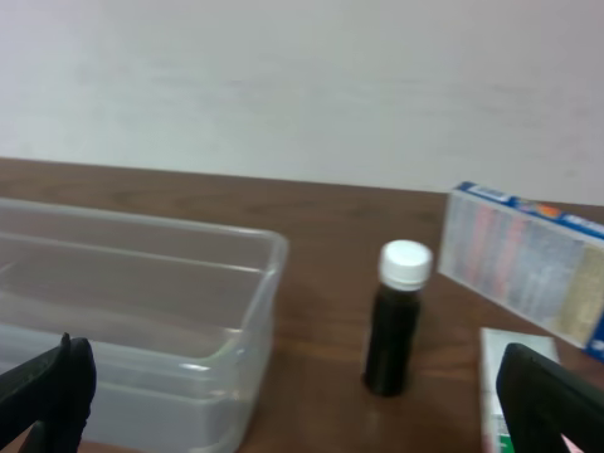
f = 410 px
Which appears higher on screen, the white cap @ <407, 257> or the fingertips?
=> the white cap @ <407, 257>
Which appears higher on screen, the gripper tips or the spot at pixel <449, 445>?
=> the gripper tips
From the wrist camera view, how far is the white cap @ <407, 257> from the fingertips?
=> about 7 inches
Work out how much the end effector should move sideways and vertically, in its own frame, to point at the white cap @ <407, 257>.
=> 3 inches right; 2 inches down
